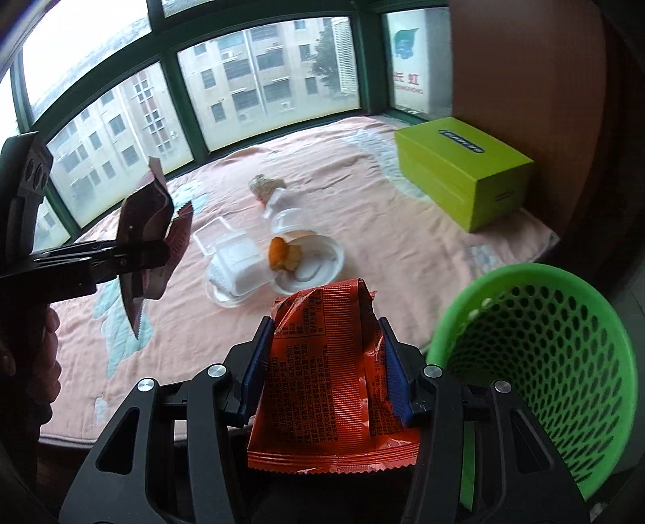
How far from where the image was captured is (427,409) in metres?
0.060

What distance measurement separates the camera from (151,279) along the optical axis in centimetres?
14.6

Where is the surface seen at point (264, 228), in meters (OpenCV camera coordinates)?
(-0.097, -0.052, 0.393)

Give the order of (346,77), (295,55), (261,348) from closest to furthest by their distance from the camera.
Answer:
(261,348) < (295,55) < (346,77)

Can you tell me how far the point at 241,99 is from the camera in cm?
63.6

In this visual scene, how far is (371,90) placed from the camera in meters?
0.720

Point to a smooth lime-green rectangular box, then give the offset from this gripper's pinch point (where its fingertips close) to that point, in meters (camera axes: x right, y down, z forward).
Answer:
(464,173), offset (0.175, -0.147, 0.134)

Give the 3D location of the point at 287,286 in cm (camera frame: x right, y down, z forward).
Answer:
(-4.4, 3.0, 29.2)

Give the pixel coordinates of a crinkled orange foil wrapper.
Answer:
(331, 354)

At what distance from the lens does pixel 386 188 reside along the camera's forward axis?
0.416 metres

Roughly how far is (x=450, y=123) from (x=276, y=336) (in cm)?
46.4

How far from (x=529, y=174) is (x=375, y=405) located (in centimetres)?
38.7

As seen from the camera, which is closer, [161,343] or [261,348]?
[261,348]

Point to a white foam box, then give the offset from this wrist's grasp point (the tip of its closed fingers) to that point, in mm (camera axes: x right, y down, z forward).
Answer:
(237, 270), offset (-99, -25, 140)

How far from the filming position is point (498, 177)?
0.253 meters

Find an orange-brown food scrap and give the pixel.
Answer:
(284, 253)

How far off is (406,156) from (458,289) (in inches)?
10.25

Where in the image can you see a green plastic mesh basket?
(564, 362)

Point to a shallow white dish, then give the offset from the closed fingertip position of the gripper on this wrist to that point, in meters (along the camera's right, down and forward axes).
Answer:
(322, 266), offset (-0.003, -0.029, 0.174)

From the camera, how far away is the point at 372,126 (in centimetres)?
66.8

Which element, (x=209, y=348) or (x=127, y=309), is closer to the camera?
(x=127, y=309)

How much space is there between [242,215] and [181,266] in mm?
143

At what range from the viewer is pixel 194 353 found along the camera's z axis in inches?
9.82
